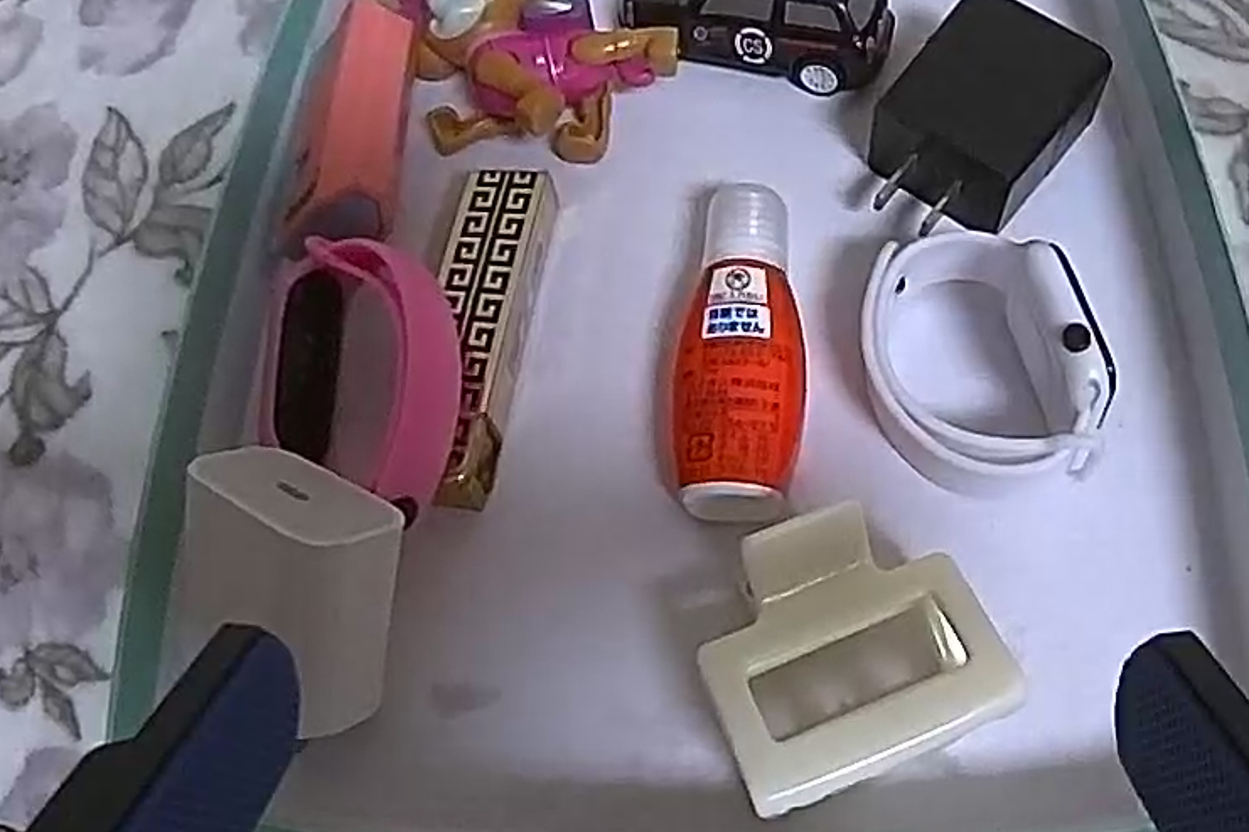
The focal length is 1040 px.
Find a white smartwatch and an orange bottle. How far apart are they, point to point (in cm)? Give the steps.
White smartwatch: at (1049, 315), depth ≈ 19.7 cm
Orange bottle: at (740, 369), depth ≈ 20.7 cm
Difference across the image ≈ 6.2 cm
Depth difference = 20.7 − 19.7 = 1.0 cm
Straight-line distance = √(difference across the image² + depth difference²) = √(6.2² + 1.0²) = 6.3 cm
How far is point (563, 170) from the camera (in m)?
0.260
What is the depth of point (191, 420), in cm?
21.0
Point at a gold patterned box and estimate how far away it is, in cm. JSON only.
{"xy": [506, 209], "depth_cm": 23.6}
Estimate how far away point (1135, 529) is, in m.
0.206
